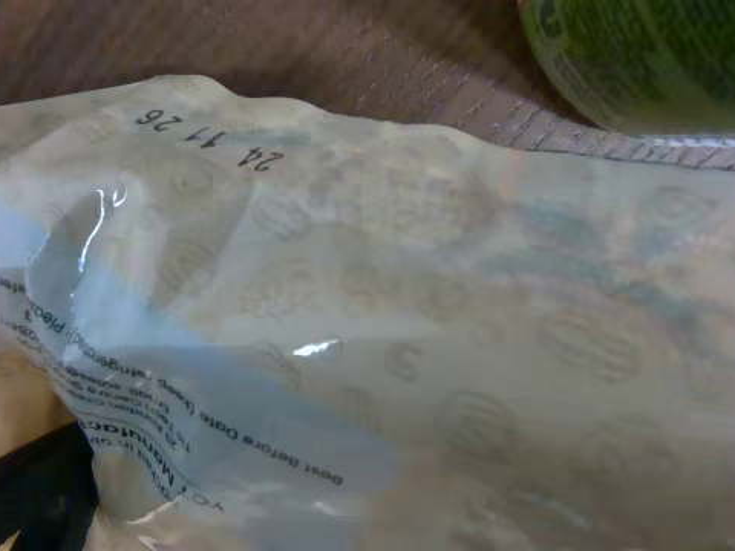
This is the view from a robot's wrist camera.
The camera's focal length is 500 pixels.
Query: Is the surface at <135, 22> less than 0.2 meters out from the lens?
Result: yes
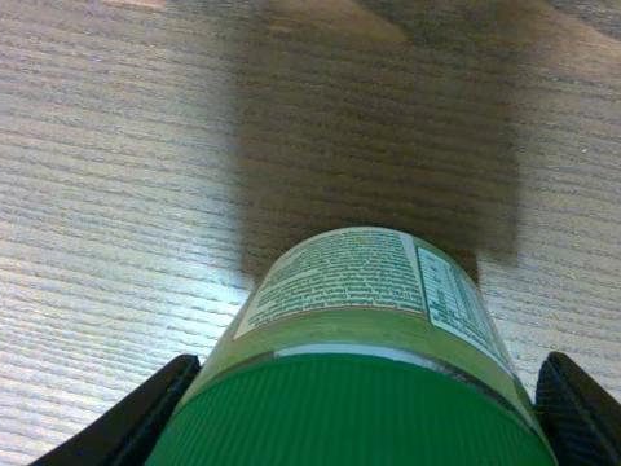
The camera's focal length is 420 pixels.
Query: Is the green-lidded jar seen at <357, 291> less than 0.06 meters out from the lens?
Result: no
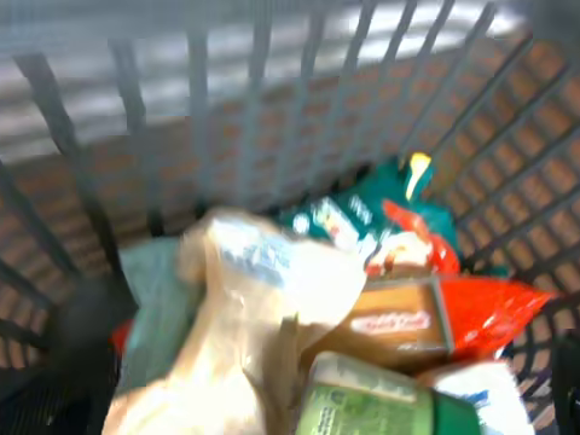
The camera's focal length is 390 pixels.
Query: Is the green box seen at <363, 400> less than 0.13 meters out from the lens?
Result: no
